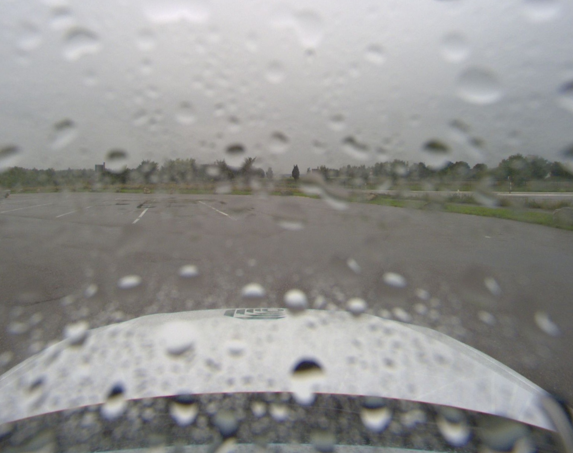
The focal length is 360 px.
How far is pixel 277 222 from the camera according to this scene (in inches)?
502

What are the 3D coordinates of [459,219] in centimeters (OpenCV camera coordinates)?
(552, -30, 1263)

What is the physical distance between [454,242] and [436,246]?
33.4 inches

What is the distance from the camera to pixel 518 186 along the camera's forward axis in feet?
167

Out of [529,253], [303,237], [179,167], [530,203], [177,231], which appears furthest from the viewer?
[179,167]

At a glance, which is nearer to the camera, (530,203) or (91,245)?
(91,245)

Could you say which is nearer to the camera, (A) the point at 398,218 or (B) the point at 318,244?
(B) the point at 318,244

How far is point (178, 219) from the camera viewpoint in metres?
13.7

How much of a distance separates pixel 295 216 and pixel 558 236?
316 inches

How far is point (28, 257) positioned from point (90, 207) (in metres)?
15.7

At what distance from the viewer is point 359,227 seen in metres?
11.0

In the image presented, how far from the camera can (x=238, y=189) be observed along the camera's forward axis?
4166 centimetres

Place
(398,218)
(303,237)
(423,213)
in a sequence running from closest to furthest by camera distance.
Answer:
(303,237), (398,218), (423,213)

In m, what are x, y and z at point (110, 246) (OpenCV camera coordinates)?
(-3.99, 0.46, 7.98)

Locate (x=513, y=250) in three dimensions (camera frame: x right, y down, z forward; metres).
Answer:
(4.28, 0.40, 7.64)

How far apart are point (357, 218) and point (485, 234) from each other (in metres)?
4.46

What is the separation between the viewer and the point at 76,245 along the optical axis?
8196mm

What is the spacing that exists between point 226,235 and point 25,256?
4.61m

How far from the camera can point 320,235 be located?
969 cm

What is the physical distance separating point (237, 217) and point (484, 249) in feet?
28.6

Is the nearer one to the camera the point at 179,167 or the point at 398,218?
the point at 398,218

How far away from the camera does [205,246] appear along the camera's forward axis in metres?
8.17

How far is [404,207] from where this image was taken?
59.4ft
